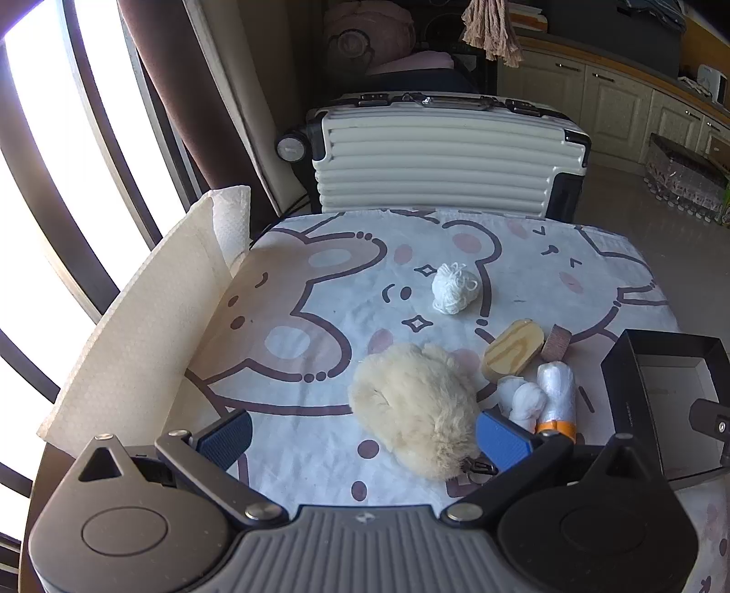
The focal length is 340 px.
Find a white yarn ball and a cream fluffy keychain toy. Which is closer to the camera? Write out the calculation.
White yarn ball: at (455, 287), depth ≈ 39.5 cm
Cream fluffy keychain toy: at (411, 396), depth ≈ 28.0 cm
Comparison: 28.0 < 39.5
Closer: cream fluffy keychain toy
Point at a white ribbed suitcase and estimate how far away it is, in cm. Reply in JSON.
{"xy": [381, 149], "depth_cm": 49.4}
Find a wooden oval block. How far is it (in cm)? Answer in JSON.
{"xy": [508, 355], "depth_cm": 35.0}
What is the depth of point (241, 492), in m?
0.066
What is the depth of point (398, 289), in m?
0.459
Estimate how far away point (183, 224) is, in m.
0.396
